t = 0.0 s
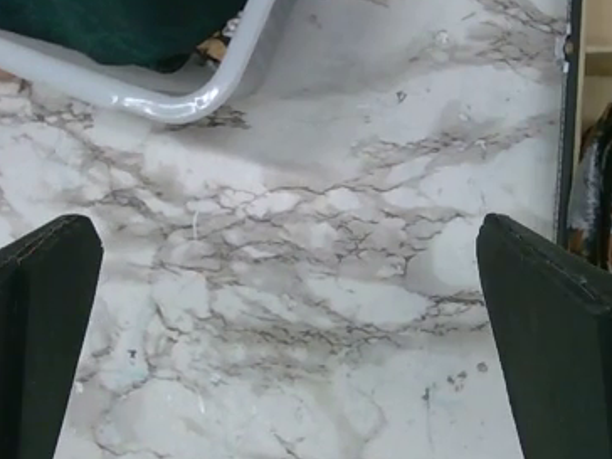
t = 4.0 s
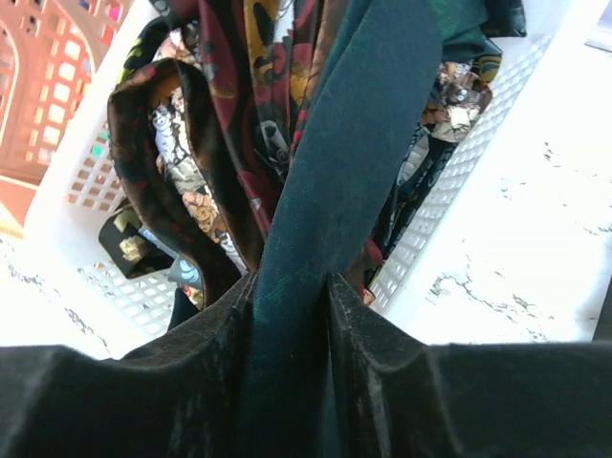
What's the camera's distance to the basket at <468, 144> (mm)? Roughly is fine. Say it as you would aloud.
two hundred forty-one millimetres
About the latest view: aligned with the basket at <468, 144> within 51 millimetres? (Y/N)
N
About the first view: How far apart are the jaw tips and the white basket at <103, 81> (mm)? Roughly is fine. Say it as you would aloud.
two hundred thirty-nine millimetres
